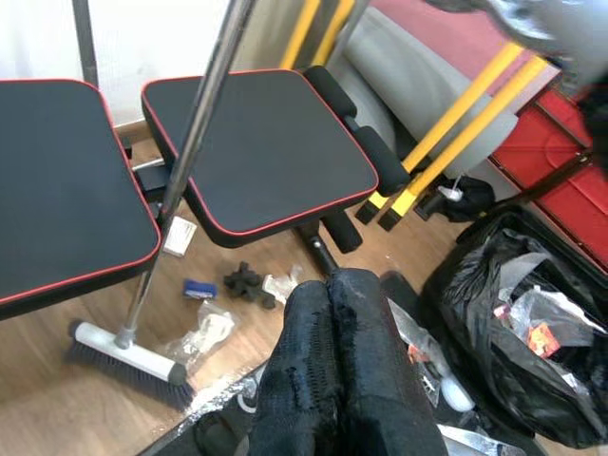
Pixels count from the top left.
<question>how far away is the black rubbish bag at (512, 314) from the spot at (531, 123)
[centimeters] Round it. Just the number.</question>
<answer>62</answer>
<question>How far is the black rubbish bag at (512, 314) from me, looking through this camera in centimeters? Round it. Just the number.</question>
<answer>102</answer>
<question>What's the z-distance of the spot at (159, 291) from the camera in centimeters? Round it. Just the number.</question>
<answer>86</answer>
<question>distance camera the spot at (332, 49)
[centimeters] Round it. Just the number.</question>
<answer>111</answer>
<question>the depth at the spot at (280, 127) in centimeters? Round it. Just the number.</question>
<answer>60</answer>
